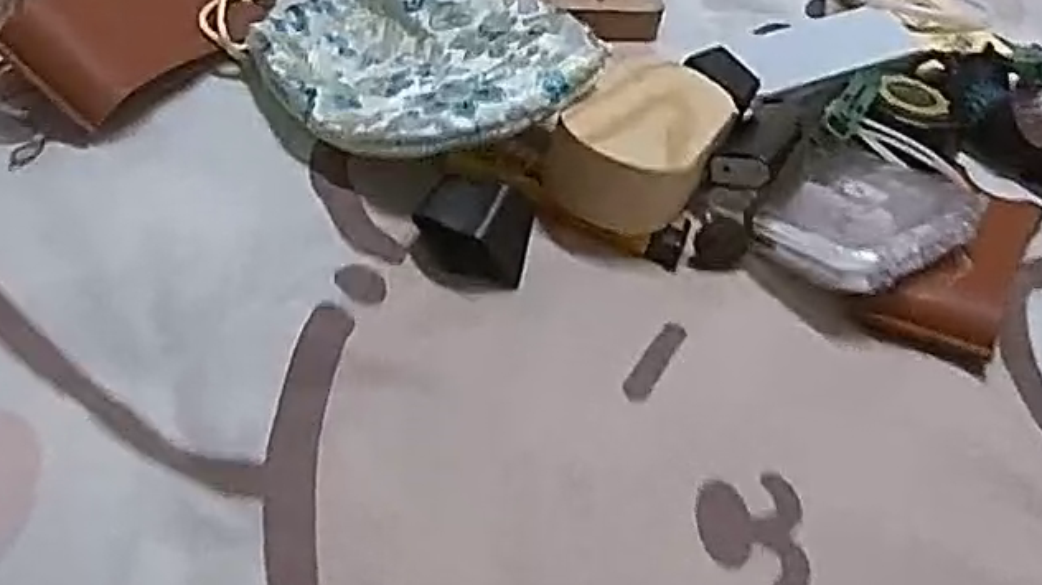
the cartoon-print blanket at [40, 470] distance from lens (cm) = 21.4
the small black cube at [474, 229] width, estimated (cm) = 3.4
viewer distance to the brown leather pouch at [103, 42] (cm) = 28.3
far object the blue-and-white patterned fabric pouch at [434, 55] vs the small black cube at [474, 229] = blue-and-white patterned fabric pouch
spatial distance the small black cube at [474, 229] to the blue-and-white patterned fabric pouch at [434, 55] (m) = 0.077
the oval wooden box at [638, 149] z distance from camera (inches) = 10.9
